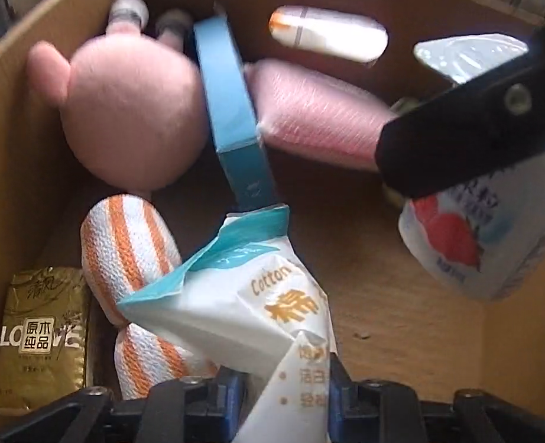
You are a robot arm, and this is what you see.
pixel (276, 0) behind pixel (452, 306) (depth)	5.4 cm
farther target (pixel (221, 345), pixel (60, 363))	pixel (60, 363)
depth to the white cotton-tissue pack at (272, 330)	11.7 cm
